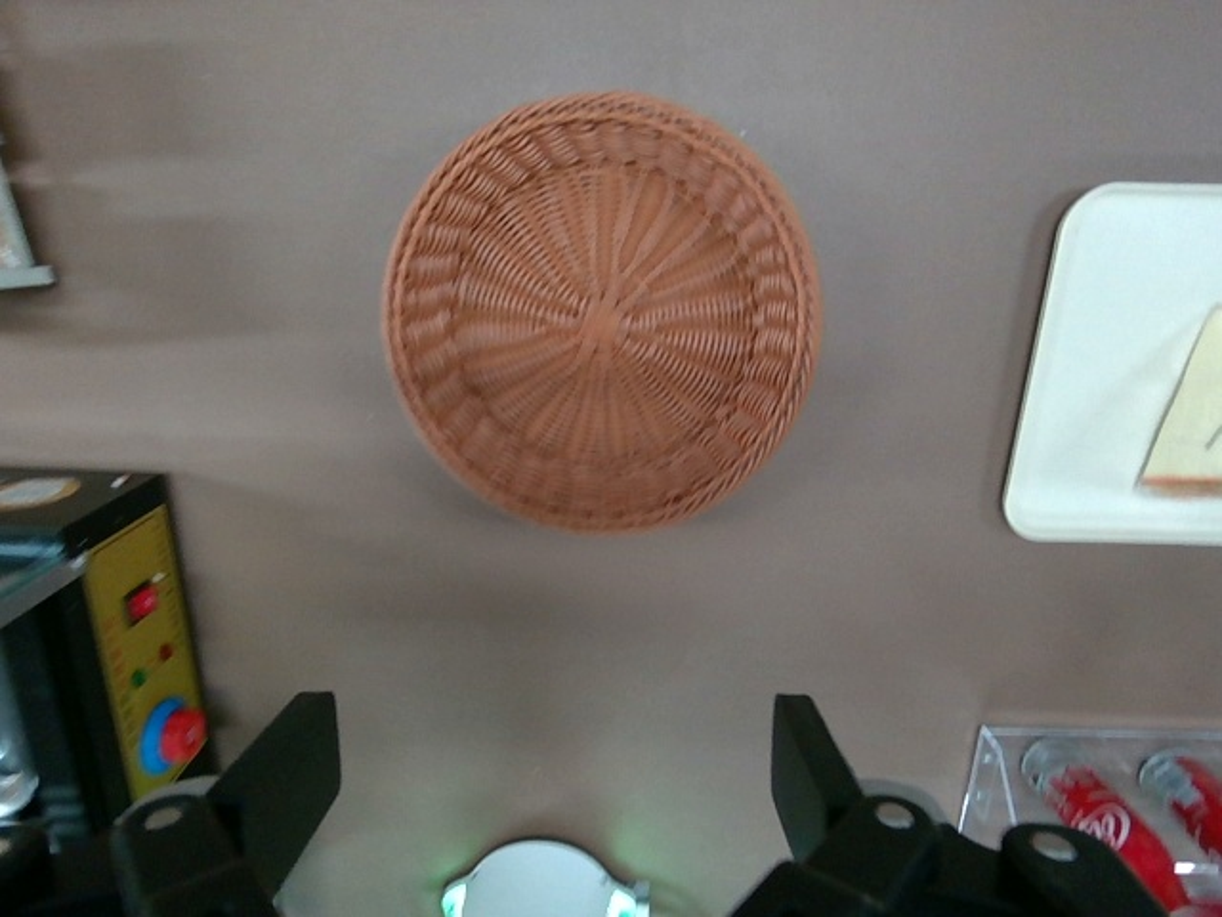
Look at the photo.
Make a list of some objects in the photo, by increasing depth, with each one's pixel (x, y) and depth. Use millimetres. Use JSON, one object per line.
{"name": "black and yellow machine", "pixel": [102, 698], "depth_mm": 528}
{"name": "white rectangular tray", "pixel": [1135, 281], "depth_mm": 531}
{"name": "round wicker basket", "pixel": [602, 312], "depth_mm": 537}
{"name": "red soda bottle", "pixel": [1081, 799], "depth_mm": 602}
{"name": "clear plastic container", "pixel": [1003, 793], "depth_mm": 677}

